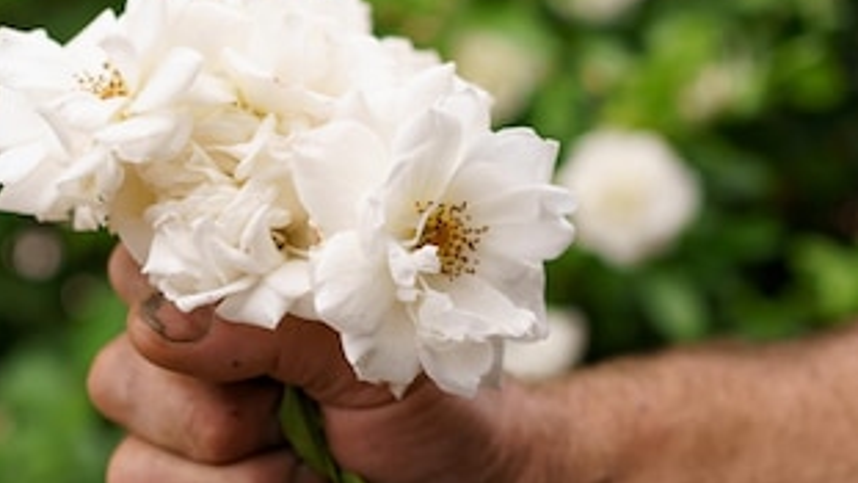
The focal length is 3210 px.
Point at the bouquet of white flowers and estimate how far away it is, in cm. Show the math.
Pixel: (285, 200)
Opposite edges: (114, 12), (467, 393)
Size in the image = sqrt((467 - 114)^2 + (393 - 12)^2) = 519 px
True size: about 12.2 cm
Distance = focal length * true size / size in the image = 3210 * 12.2 / 519 = 75.5 cm
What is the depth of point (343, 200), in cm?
74.8
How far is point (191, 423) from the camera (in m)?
0.848
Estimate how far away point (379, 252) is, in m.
0.737
